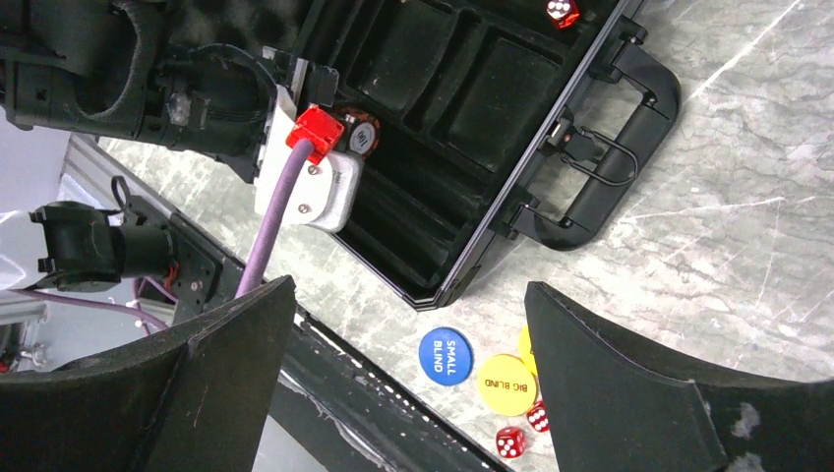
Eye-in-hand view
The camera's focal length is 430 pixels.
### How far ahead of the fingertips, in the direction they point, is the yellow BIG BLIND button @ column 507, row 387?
Roughly 4.3 centimetres ahead of the tips.

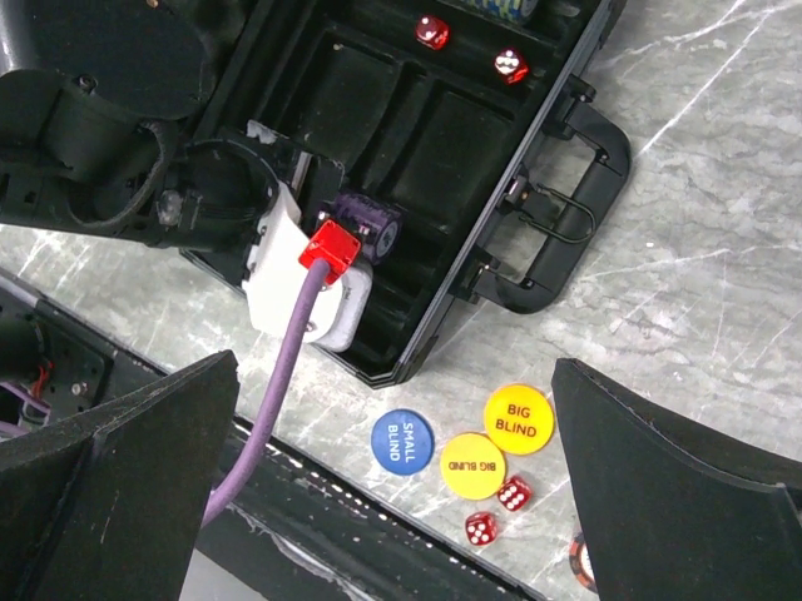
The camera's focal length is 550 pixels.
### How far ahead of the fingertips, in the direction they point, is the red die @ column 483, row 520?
Roughly 4.4 centimetres ahead of the tips.

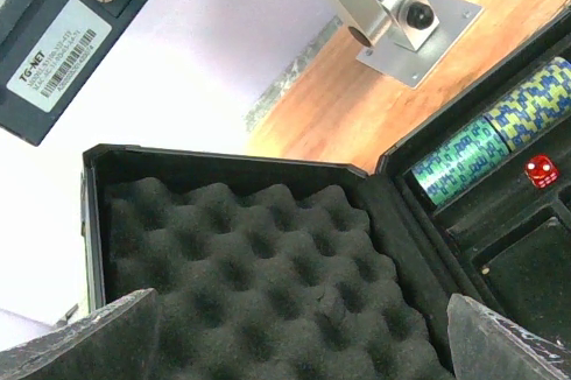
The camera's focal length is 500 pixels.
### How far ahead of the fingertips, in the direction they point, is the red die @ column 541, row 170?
Roughly 19.2 centimetres ahead of the tips.

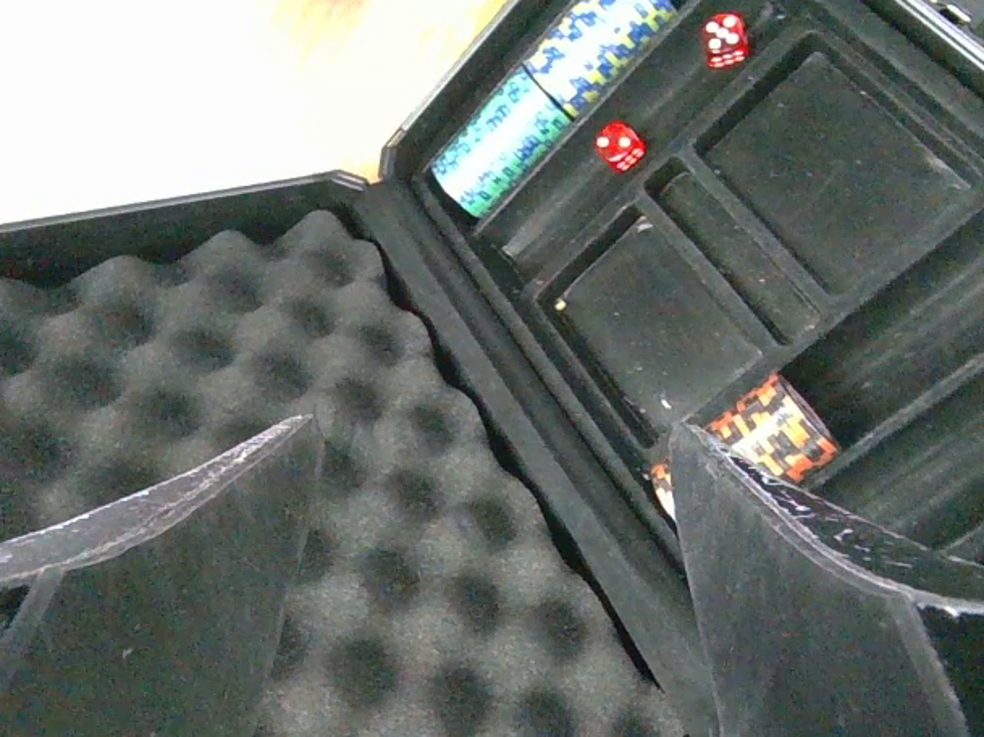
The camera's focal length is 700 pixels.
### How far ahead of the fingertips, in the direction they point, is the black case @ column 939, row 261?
Roughly 11.8 centimetres ahead of the tips.

